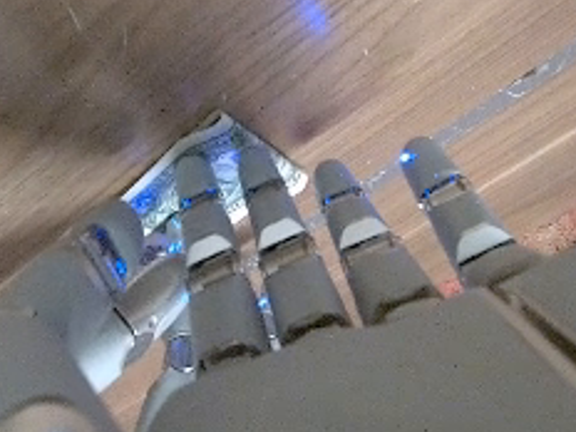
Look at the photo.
Which would the camera see as farther away: point <286, 252> or point <95, 170>? -> point <95, 170>
Give me the depth of point <505, 122>. In centimetres, please. Roughly is fine. Digits only. -> 29
By how much does the camera's distance to point <535, 110> exceed its distance to point <398, 38>? In centimetres, please. Roughly is fine. Digits only. -> 10
Find the distance between point <333, 125> and the camera. In centimetres, please. Roughly is fine. Digits only. -> 22
